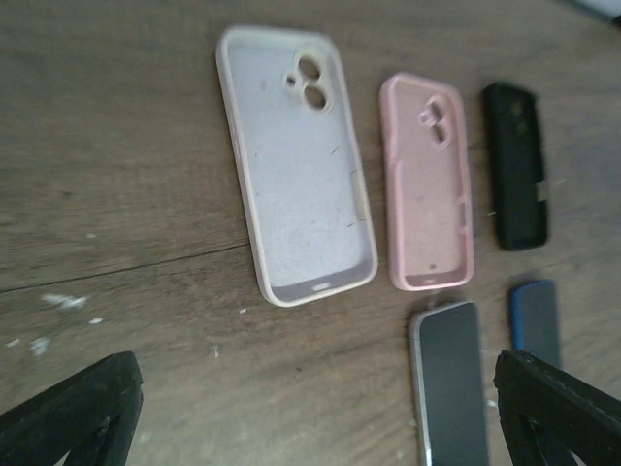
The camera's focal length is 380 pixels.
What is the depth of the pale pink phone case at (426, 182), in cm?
27.8
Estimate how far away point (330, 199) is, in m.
0.234
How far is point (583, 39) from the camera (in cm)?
46.6
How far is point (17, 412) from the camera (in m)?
0.065
